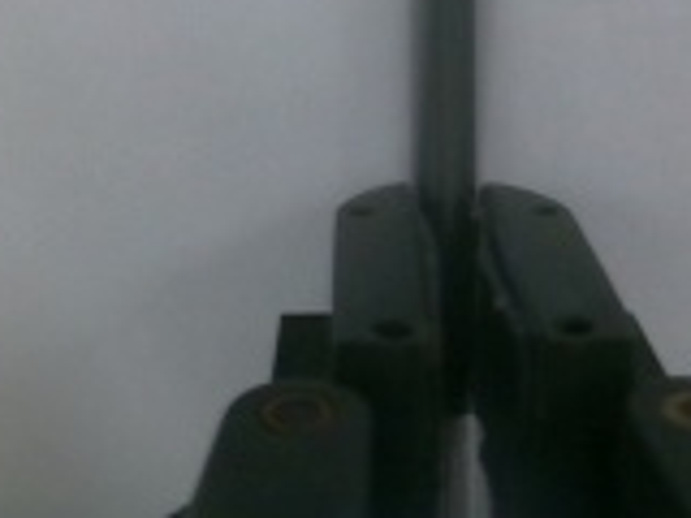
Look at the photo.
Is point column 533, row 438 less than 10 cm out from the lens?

yes

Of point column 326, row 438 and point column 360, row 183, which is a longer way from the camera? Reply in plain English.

Farther: point column 360, row 183

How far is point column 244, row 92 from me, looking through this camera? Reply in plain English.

Looks like 10.9 cm.

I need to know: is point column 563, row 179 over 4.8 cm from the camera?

yes

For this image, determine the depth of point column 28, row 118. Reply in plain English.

11.0 cm from the camera.

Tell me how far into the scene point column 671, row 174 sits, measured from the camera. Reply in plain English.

It's about 10.8 cm away.

